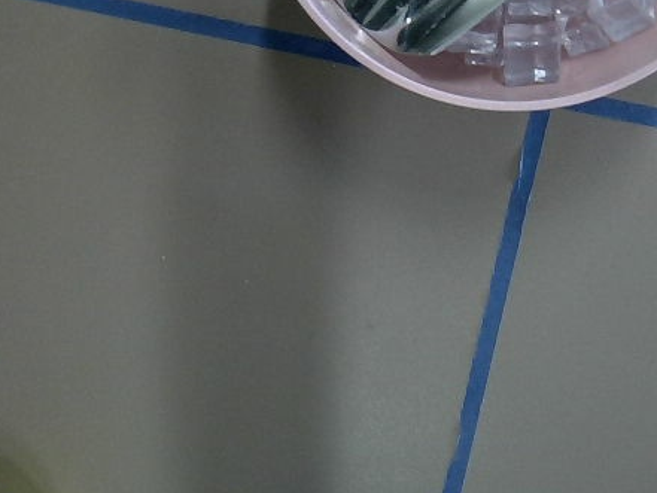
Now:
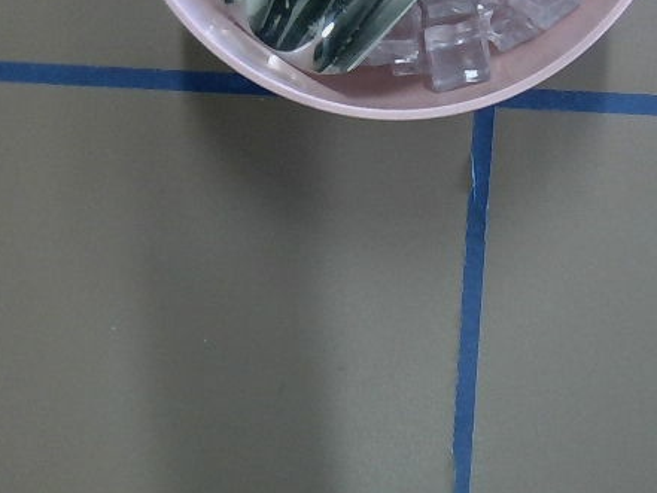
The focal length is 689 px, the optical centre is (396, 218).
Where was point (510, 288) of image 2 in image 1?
[537, 276]
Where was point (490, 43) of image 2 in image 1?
[563, 48]
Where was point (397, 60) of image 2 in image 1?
[472, 50]
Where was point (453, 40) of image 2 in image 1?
[529, 41]
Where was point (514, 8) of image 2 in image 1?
[591, 18]
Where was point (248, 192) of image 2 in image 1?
[308, 151]
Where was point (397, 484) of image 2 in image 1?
[403, 440]
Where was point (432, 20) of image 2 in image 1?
[511, 17]
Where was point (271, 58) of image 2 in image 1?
[359, 32]
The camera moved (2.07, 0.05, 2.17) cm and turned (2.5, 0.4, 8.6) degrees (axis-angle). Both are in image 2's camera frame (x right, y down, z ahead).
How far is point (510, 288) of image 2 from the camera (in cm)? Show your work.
Match in image 1: (537, 276)
Lens distortion: small
Corrected for the turn = (537, 276) rotated by (-2.5, -0.4, -8.6) degrees = (542, 285)
Disparity in x = 542 - 510 = 32 px
Pixels from centre = 542 - 396 = 146 px
Depth = (focal length * move right - pixels from centre * move ahead) / disparity = (689 * 2.07 - 146 * 2.17) / 32 = (1426.23 - 316.82) / 32 = 1109.41 / 32 = 34.7 cm
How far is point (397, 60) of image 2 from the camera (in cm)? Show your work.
Match in image 1: (472, 50)
Lens distortion: small
Corrected for the turn = (472, 50) rotated by (-2.5, -0.4, -8.6) degrees = (443, 73)
Disparity in x = 443 - 397 = 46 px
Pixels from centre = 443 - 396 = 47 px
Depth = (focal length * move right - pixels from centre * move ahead) / disparity = (689 * 2.07 - 47 * 2.17) / 46 = (1426.23 - 101.99) / 46 = 1324.24 / 46 = 28.8 cm
